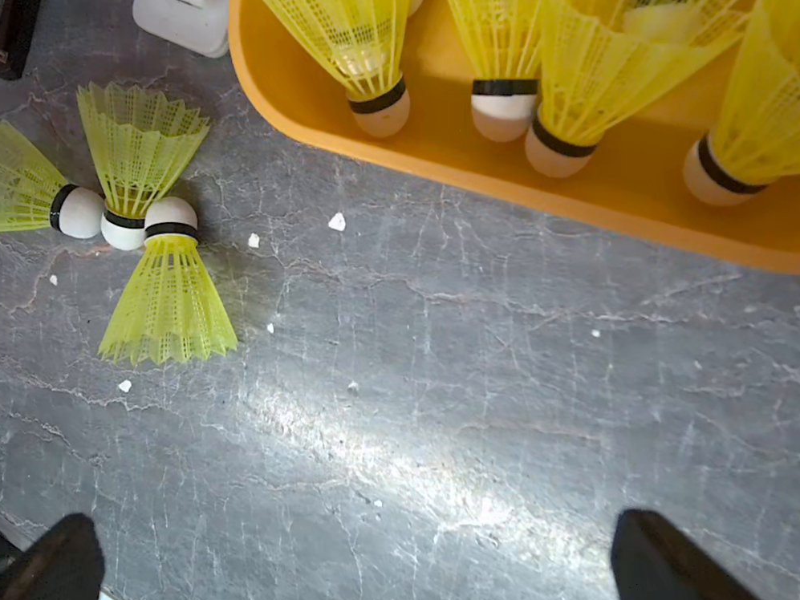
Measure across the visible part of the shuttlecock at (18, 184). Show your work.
Physical size ≈ 5.1 cm
Edge pixels: (16, 230), (22, 136)
Size in pixels = √((22 - 16)² + (230 - 136)²) = 94 px
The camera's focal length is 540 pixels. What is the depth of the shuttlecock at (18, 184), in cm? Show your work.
Depth = focal length · physical size / size in pixels = 540 · 5.1 / 94 = 29.3 cm
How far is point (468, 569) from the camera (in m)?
0.247
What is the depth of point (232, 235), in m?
0.292
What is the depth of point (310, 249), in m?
0.276
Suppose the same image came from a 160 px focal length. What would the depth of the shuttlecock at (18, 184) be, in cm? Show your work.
Depth = focal length · physical size / size in pixels = 160 · 5.1 / 94 = 8.7 cm
